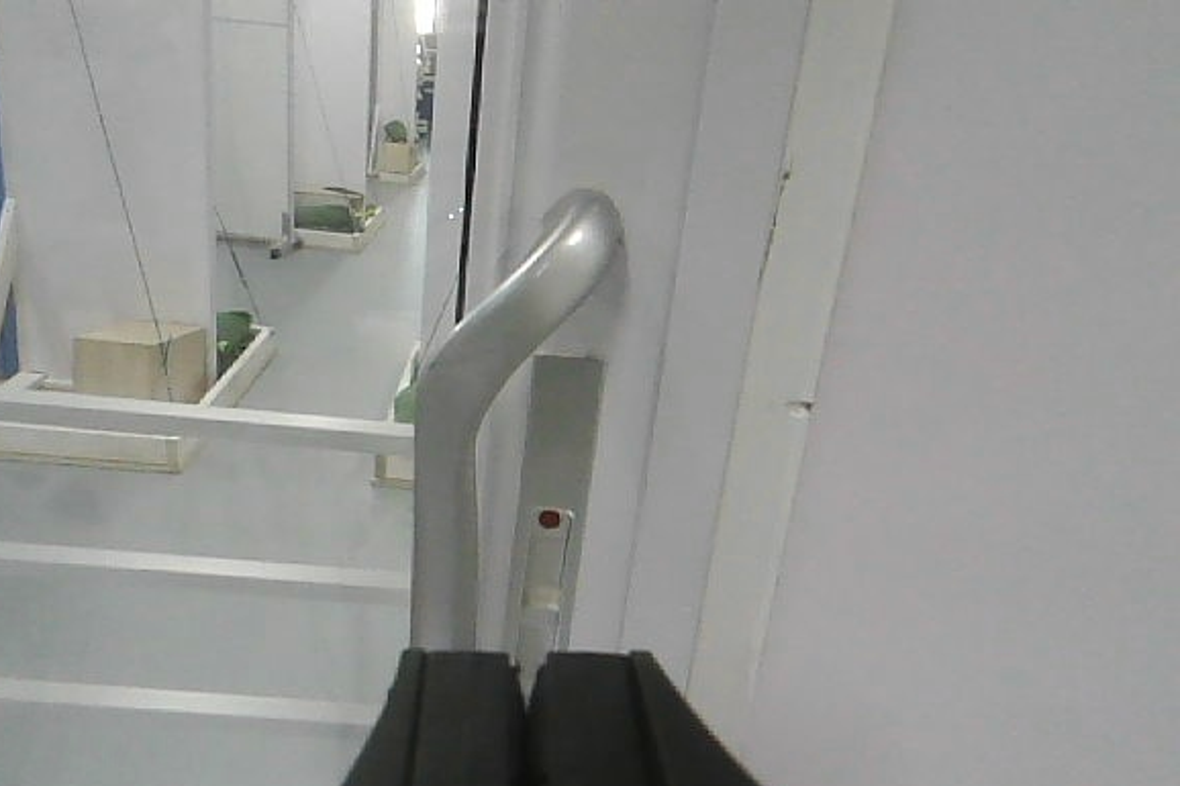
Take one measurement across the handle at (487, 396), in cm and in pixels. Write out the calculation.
Physical span ≈ 15.6 cm
Endpoints: (410, 614), (557, 203)
Span in the image = √((557 − 410)² + (614 − 203)²) = 436 px
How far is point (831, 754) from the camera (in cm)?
45.5
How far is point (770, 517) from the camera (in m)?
0.403
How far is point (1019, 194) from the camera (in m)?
0.355
